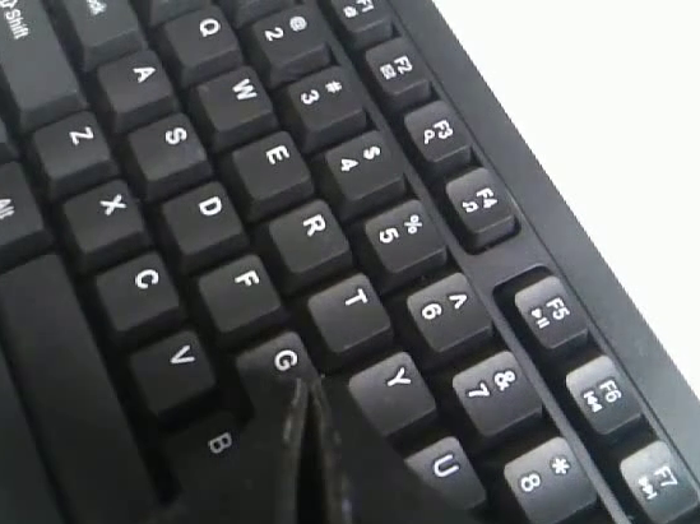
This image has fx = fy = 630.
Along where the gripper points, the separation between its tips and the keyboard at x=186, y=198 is 1.4 in.
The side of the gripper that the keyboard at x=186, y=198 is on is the left.
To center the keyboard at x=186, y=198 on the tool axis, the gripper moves 1.0 in to the left and 1.7 in up.
